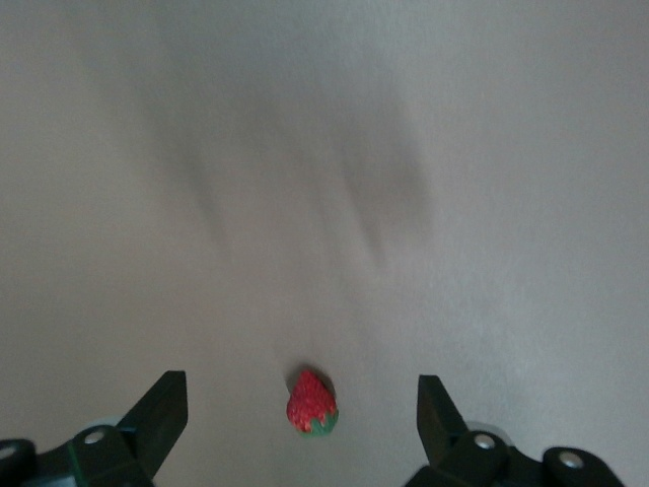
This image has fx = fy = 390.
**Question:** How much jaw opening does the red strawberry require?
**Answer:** 3.3cm

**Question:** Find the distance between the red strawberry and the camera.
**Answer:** 24.7cm

